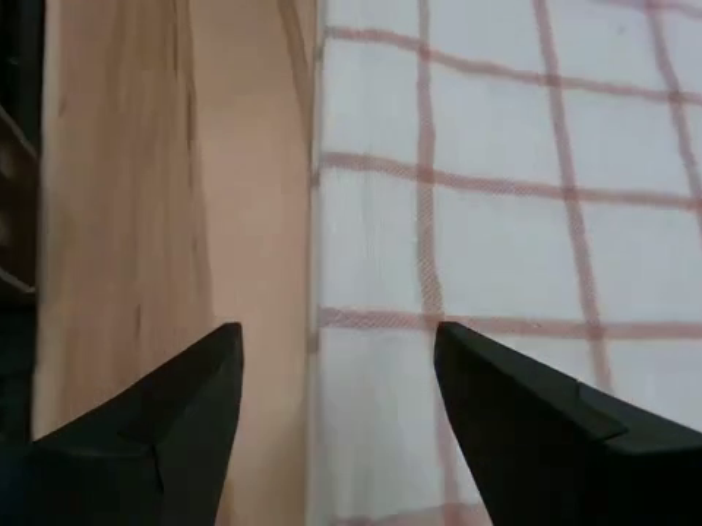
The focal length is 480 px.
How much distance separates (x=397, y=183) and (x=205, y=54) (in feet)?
0.296

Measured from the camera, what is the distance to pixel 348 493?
0.144 m

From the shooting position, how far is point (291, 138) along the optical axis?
179 millimetres

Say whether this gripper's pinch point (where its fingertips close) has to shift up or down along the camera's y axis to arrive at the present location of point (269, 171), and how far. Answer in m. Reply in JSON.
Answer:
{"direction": "up", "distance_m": 0.052}

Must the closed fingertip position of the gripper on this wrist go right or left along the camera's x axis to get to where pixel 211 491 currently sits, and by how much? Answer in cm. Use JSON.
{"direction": "left", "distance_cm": 2.3}

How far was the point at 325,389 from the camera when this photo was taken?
15.2cm

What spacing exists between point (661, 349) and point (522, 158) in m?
0.094

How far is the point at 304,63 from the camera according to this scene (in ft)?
0.631

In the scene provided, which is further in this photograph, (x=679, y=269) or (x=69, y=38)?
(x=679, y=269)

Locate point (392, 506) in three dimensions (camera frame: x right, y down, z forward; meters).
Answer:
(0.013, 0.075, 0.147)

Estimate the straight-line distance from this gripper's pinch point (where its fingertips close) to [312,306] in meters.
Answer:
0.052

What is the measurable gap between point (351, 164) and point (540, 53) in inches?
4.90

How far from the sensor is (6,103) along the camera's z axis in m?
0.150

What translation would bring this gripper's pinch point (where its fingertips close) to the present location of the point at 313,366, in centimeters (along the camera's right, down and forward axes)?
(-1.1, 1.5, 4.4)

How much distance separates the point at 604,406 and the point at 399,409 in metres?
0.094

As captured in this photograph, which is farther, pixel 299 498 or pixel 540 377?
pixel 299 498

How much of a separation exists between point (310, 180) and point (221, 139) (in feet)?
0.118

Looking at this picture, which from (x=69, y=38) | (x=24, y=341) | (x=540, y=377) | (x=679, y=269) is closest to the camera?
(x=540, y=377)

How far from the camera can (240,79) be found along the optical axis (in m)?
0.181

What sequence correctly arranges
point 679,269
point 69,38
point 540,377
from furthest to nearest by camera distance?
point 679,269 > point 69,38 > point 540,377

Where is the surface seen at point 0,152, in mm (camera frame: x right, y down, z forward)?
(-88, -28, 110)

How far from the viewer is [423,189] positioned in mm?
189

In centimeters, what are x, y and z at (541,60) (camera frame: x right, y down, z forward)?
(9.1, -9.7, 23.7)

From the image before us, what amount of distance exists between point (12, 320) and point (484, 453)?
0.427 ft

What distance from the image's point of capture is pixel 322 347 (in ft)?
0.513

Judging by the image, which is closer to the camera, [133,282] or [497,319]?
[133,282]

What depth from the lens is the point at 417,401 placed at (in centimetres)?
16.0
